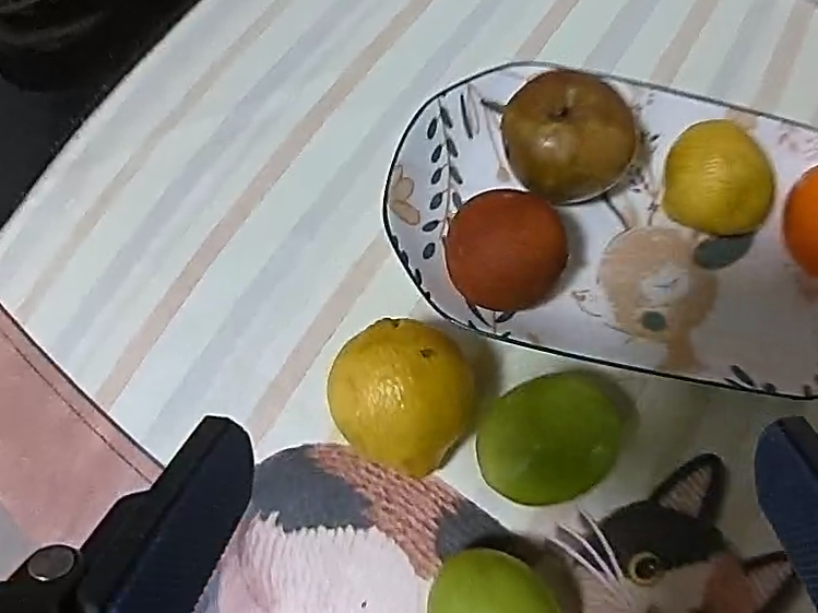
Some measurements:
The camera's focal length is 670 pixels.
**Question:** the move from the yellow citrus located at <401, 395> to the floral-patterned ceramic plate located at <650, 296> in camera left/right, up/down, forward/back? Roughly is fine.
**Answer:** right 113 millimetres / up 32 millimetres / forward 70 millimetres

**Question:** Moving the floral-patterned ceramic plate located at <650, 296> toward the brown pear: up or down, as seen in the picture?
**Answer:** up

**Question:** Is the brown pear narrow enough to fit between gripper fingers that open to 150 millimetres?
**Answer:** yes

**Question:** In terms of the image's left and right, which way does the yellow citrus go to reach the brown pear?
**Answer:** right

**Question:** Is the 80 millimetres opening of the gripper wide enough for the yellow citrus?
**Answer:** yes

